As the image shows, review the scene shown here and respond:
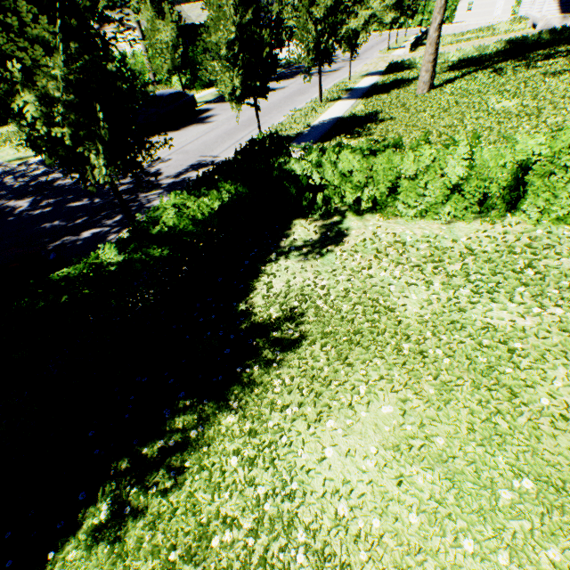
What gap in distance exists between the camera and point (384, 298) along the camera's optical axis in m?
4.94

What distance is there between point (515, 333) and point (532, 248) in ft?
7.10

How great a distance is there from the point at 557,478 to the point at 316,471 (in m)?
2.35

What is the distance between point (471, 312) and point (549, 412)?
1.62 m

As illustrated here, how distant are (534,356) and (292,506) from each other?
3.54m

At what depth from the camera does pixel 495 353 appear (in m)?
3.89

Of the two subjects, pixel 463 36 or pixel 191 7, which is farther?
pixel 191 7

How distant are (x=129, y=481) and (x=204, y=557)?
1.38 metres

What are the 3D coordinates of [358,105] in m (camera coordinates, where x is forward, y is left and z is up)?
(16.83, -4.34, 10.60)

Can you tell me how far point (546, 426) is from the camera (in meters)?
3.14

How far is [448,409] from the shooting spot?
11.4 ft

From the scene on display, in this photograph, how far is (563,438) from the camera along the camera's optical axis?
302cm

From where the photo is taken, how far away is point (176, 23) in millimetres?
19156

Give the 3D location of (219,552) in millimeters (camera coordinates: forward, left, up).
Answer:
(2902, 667, -2725)

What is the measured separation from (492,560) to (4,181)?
2042 cm

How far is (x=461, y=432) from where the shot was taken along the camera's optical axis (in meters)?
3.25

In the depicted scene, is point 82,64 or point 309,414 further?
point 82,64

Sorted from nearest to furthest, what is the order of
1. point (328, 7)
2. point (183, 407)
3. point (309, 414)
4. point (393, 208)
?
point (309, 414)
point (183, 407)
point (393, 208)
point (328, 7)

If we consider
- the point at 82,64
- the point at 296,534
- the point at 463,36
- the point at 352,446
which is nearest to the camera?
the point at 296,534

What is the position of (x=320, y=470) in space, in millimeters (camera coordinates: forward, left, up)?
(3248, -401, -2116)

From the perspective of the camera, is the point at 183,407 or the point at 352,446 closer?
the point at 352,446

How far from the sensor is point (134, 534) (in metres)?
3.22

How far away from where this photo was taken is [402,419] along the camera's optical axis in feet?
11.5
